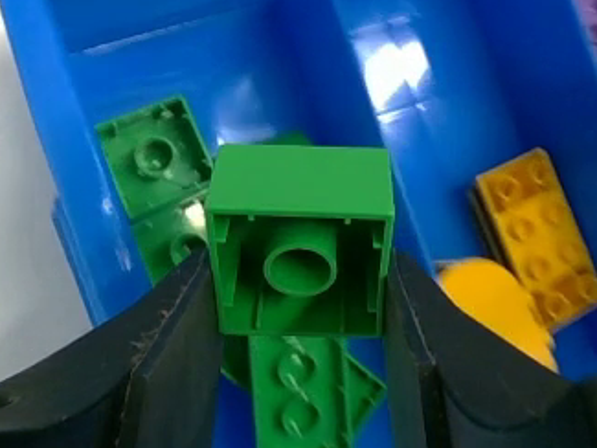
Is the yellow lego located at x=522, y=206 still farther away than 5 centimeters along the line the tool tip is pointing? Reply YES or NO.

YES

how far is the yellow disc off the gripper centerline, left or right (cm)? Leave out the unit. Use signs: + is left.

-5.6

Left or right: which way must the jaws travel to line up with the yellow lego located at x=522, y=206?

right

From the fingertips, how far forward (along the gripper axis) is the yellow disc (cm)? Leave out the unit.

4.8

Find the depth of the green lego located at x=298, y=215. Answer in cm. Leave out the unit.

12.1

